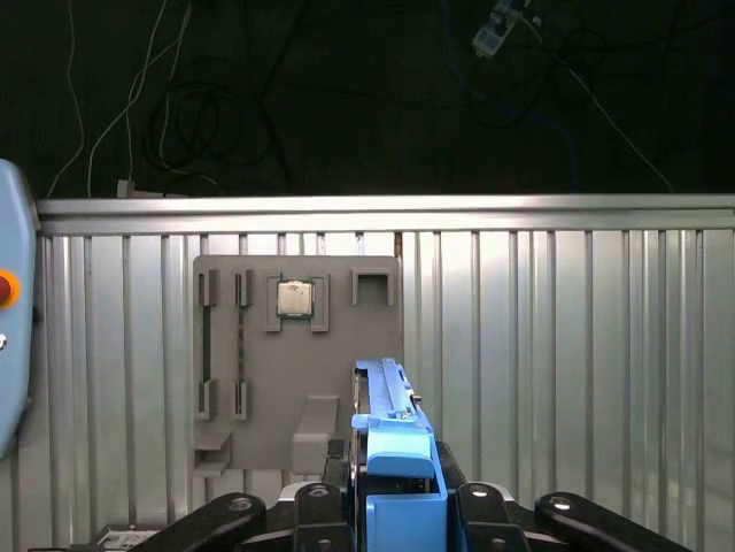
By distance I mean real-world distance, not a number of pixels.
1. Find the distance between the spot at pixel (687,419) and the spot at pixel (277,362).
437 millimetres.
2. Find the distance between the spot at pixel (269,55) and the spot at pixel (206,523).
1397 millimetres.
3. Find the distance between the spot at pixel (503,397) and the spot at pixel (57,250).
484 millimetres.
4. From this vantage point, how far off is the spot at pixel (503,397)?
473 millimetres.
